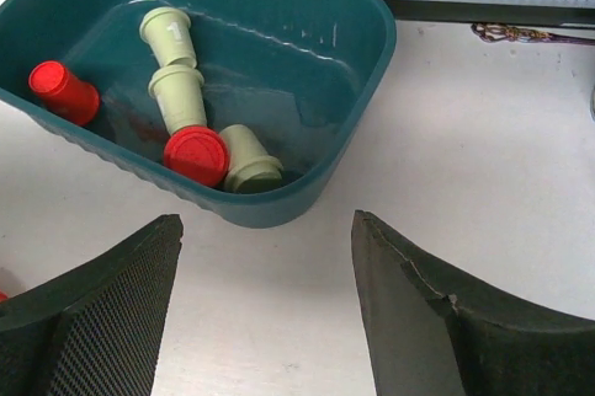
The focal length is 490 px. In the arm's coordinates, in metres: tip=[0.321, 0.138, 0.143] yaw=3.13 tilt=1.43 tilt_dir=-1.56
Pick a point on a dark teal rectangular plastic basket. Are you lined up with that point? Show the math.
Dark teal rectangular plastic basket: at (293, 39)
Going straight down, the gripper lands at: (287, 328)
Gap right in the image: about 0.011 m
Gap up in the image: about 0.197 m
Image right, in the arm's axes = (cos(yaw), sin(yaw)) = (cos(3.13), sin(3.13)) = (-1.000, 0.012)
Image up, in the arm's axes = (-sin(yaw), cos(yaw)) = (-0.012, -1.000)
Move = gap right * image right + gap up * image up = 0.011 * (-1.000, 0.012) + 0.197 * (-0.012, -1.000) = (-0.013, -0.197) m
Goal = tip + move = (0.321, 0.138) + (-0.013, -0.197) = (0.308, -0.059) m
Distance to move = sqrt((-0.013)^2 + (-0.197)^2) = 0.197 m
Lined up (within 0.02 m)? 0.197 >= 0.02, so no
